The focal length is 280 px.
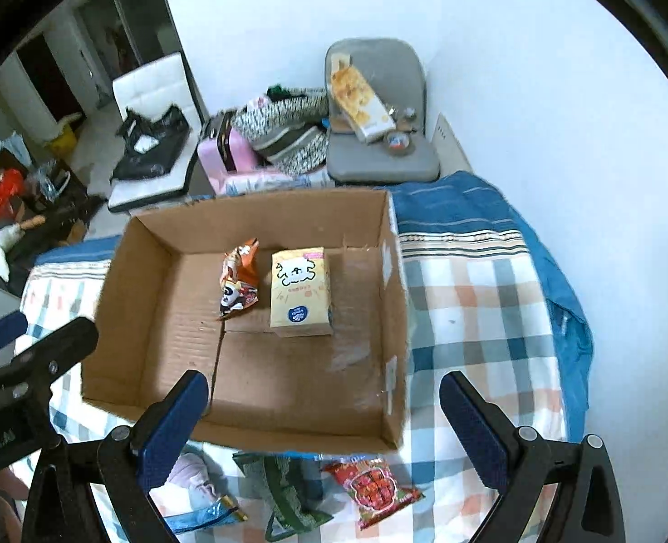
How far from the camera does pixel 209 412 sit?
27.1 cm

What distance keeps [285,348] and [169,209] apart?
23.1cm

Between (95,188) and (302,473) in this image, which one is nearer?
(302,473)

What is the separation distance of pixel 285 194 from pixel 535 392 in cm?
39.0

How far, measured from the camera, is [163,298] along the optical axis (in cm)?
34.9

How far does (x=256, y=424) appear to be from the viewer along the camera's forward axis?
26.3cm

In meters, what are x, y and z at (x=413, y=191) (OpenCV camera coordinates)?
(0.124, -0.124, 0.413)

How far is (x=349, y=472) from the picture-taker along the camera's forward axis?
0.242m

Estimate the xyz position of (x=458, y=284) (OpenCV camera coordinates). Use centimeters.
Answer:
(15.9, 1.5, 33.3)

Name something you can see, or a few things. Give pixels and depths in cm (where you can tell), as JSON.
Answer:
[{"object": "yellow tissue pack", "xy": [300, 291], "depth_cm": 29.0}, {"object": "green packet", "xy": [287, 493], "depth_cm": 21.0}, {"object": "open cardboard box", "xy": [393, 311]}, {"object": "blue packet", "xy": [203, 515]}, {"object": "orange snack bag", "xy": [239, 279], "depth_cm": 31.6}, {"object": "red packet", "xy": [373, 488], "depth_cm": 23.1}]

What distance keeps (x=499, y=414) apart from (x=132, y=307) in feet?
1.291

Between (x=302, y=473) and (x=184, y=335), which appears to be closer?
(x=302, y=473)

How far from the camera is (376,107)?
0.866 metres

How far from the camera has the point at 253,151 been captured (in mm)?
969

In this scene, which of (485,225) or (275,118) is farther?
(275,118)

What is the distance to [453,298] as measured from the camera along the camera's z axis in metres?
0.327

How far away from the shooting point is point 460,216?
0.377 m

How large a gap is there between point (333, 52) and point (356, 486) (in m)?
1.191
